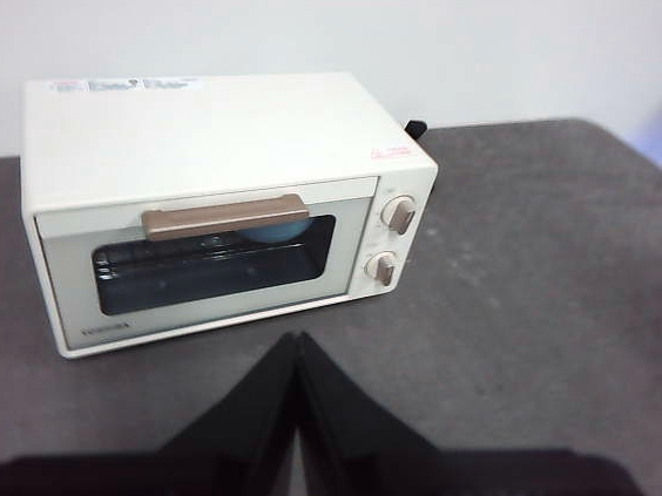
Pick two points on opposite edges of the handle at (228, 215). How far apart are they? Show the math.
Physical span: about 13.2 cm
Edge pixels: (143, 227), (305, 206)
Span in pixels = sqrt((305 - 143)^2 + (227 - 206)^2) = 163 px
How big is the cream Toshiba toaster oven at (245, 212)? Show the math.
Physical span: about 35.2 cm
Edge pixels: (24, 220), (424, 206)
Span in pixels = sqrt((424 - 24)^2 + (220 - 206)^2) = 400 px
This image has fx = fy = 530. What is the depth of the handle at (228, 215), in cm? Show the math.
Depth = focal length * physical span / span in pixels = 530 * 13.2 / 163 = 42.9 cm
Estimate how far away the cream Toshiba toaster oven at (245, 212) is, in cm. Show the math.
Depth = focal length * physical span / span in pixels = 530 * 35.2 / 400 = 46.6 cm
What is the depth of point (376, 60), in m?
0.86
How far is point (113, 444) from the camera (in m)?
0.47
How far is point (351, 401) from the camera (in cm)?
9.4
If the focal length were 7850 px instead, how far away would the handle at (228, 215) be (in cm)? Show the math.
Depth = focal length * physical span / span in pixels = 7850 * 13.2 / 163 = 635.7 cm
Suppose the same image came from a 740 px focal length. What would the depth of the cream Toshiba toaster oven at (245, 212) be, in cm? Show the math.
Depth = focal length * physical span / span in pixels = 740 * 35.2 / 400 = 65.1 cm
